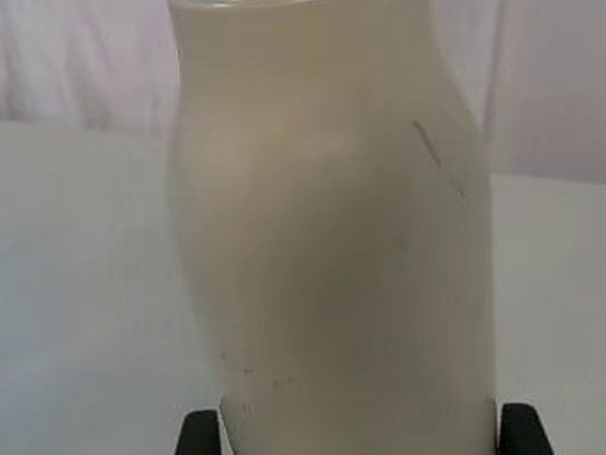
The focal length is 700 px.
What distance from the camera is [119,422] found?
32.3cm

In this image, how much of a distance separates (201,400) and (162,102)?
16.50 inches

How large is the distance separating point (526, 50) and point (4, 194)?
1.374 feet

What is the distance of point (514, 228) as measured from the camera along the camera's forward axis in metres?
0.425

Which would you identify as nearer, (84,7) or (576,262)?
(576,262)

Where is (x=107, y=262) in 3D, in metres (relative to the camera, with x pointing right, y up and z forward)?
(-0.124, -0.022, 0.452)

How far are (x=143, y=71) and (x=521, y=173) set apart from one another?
368mm

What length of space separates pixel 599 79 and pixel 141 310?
34.4cm

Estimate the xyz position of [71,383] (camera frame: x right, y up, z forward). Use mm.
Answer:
(-113, -76, 351)

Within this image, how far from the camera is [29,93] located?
0.770 m

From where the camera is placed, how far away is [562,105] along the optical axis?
50.0 cm

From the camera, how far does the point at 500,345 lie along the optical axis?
0.335 m

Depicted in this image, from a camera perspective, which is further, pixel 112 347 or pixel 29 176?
pixel 29 176

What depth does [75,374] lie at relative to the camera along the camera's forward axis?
0.358 meters

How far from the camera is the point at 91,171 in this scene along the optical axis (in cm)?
58.7

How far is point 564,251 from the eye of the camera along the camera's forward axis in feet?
1.298

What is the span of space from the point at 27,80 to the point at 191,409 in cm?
55.7

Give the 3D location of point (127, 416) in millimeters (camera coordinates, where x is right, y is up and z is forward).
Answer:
(-80, -86, 325)

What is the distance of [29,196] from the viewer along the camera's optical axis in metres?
0.558

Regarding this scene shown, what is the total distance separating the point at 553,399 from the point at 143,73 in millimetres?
511

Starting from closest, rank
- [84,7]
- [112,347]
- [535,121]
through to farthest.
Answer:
1. [112,347]
2. [535,121]
3. [84,7]

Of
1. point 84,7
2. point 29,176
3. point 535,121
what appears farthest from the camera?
point 84,7
